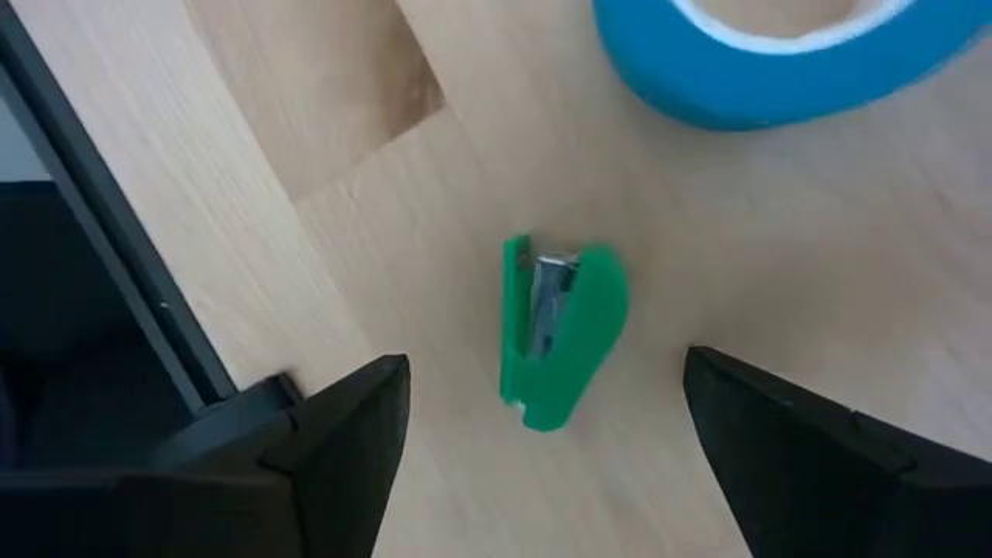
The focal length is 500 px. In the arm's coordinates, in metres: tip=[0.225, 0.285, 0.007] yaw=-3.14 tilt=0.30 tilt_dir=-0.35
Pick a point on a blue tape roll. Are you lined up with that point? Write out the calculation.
Blue tape roll: pixel (735, 82)
Where the gripper would land: (547, 366)
Gap right in the picture ≈ 0.030 m
Gap up in the picture ≈ 0.056 m
Picture right, in the arm's axes = (cos(yaw), sin(yaw)) = (cos(-3.14), sin(-3.14)) = (-1.000, -0.002)
Picture up, in the arm's axes = (-sin(yaw), cos(yaw)) = (0.002, -1.000)
Move = gap right × picture right + gap up × picture up = 0.030 × (-1.000, -0.002) + 0.056 × (0.002, -1.000) = (-0.030, -0.056) m
Target = tip + move = (0.225, 0.285) + (-0.030, -0.056) = (0.195, 0.229) m
Length of the move = √((-0.030)² + (-0.056)²) = 0.064 m
Lined up (within 0.02 m)? 0.064 ≥ 0.02, so no
